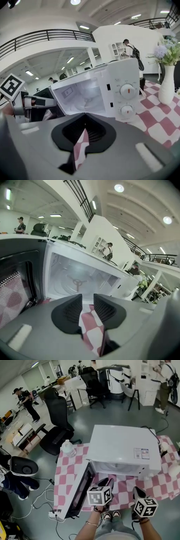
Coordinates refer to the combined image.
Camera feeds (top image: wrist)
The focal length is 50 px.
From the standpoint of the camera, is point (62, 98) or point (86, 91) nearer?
point (62, 98)

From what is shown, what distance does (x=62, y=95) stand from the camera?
14.13 inches

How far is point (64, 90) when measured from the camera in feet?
1.280

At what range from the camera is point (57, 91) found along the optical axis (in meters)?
0.310

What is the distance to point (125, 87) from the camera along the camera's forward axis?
0.116m

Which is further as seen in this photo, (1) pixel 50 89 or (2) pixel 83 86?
(2) pixel 83 86

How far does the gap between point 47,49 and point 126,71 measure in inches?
89.60

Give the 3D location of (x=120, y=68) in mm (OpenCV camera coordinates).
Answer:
(71, -51, 111)

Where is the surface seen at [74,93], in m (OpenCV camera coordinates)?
(-0.151, 0.032, 0.488)

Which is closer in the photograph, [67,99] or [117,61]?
[117,61]

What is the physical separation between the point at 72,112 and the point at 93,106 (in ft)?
0.500

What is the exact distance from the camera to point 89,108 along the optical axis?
31.2 centimetres

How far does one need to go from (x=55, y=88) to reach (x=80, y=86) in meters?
0.280

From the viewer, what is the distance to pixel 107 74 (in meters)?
0.156

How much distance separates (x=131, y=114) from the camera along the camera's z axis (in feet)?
0.462

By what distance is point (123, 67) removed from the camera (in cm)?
10.8

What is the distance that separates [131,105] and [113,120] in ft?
0.387
